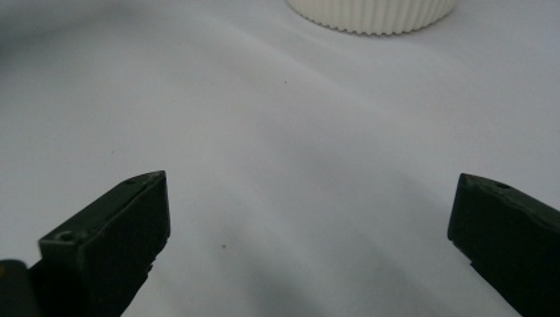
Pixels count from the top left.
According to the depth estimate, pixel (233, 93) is 7.7 in from the camera.
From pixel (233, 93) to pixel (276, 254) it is 4.5 in.
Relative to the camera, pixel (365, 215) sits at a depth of 5.2 in.
